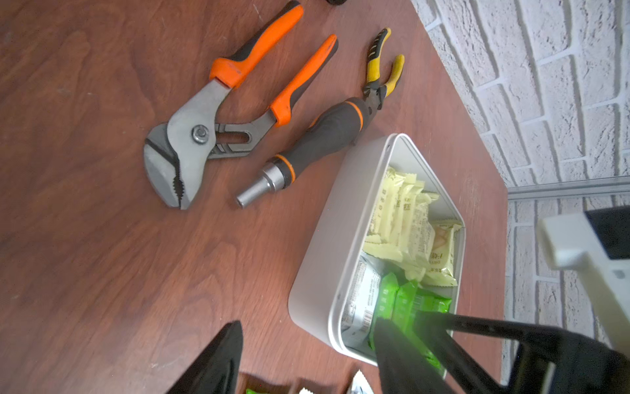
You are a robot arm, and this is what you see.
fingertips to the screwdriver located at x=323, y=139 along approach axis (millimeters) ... 124
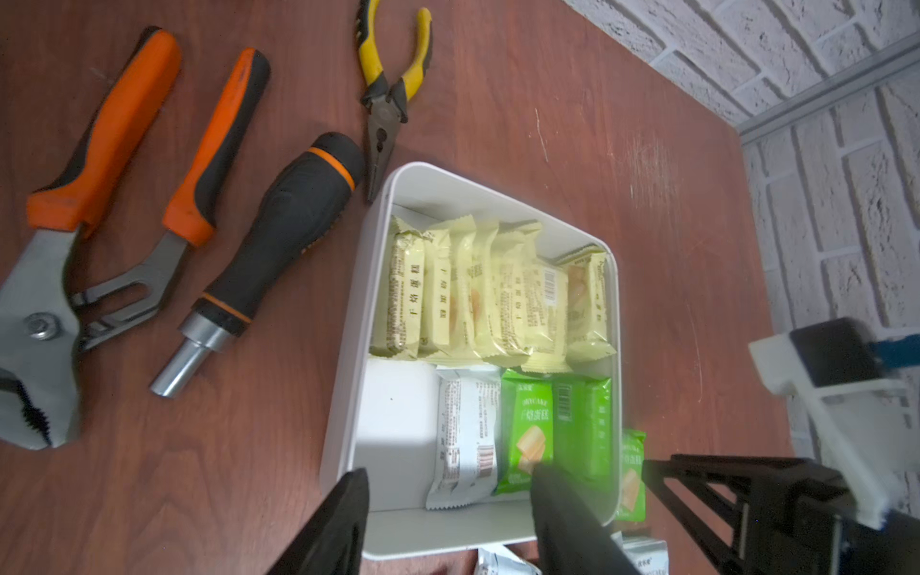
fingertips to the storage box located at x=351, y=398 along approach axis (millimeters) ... 50
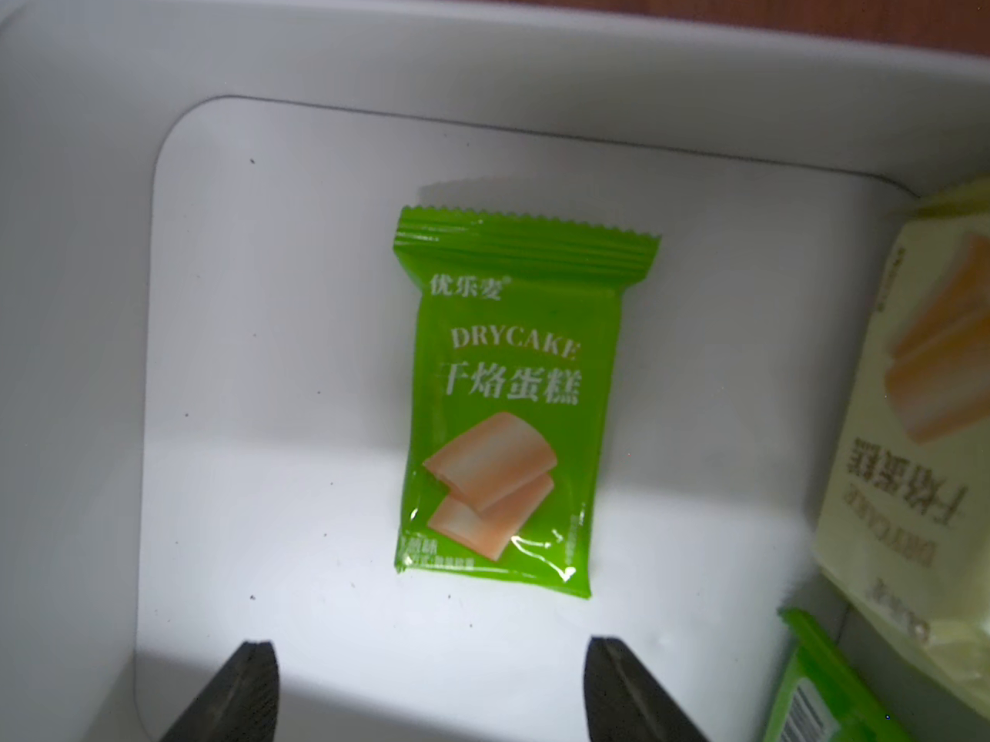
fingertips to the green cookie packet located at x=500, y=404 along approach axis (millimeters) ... 41
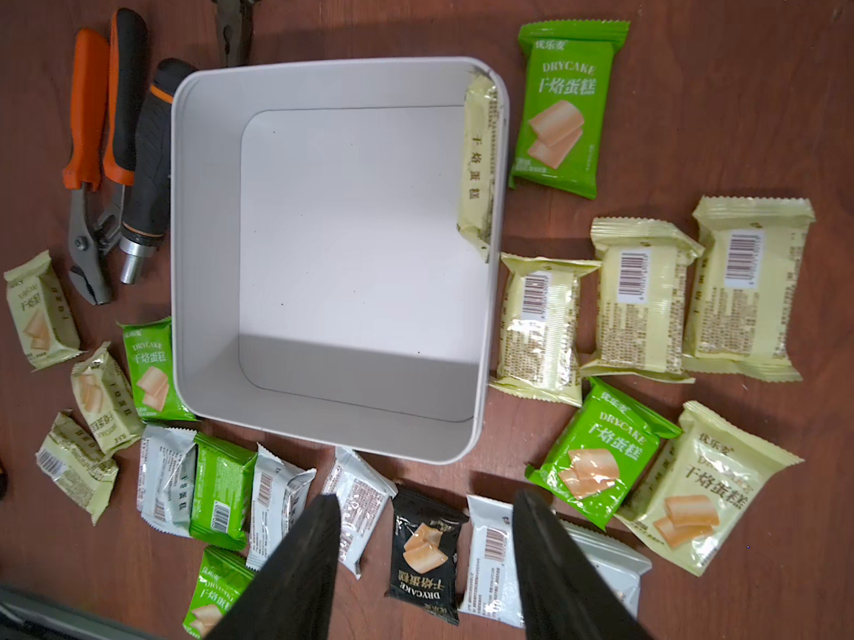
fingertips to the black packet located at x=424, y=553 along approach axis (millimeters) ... 82
